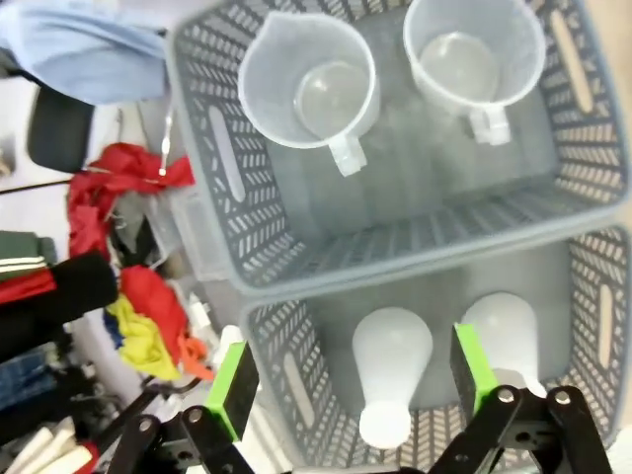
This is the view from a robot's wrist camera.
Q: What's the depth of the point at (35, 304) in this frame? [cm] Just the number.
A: 80.7
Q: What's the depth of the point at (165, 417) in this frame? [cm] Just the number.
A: 152.1
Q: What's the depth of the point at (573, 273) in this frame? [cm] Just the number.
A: 30.1
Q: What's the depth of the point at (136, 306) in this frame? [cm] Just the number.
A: 130.7
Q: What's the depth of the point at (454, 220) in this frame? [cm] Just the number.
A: 27.8
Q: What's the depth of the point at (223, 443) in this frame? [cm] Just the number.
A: 8.2
